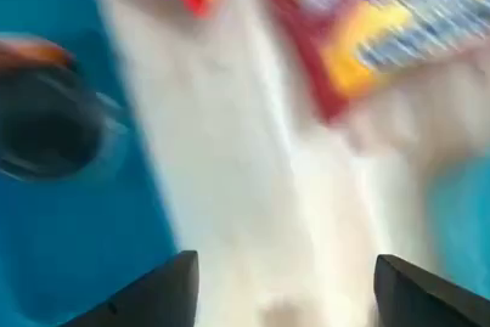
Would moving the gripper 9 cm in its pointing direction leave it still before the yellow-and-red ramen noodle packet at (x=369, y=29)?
yes
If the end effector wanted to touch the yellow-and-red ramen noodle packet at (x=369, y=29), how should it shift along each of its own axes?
right: 2 in, up: 3 in and forward: 5 in
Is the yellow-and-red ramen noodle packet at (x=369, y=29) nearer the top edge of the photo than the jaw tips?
yes
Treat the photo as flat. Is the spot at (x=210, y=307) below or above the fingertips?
below
